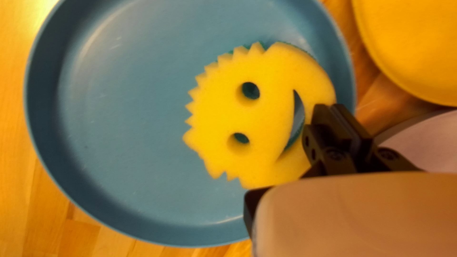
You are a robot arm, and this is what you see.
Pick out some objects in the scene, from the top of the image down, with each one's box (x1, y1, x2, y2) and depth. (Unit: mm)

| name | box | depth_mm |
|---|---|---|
| blue plate | [25, 0, 355, 247] | 198 |
| yellow plate | [353, 0, 457, 106] | 199 |

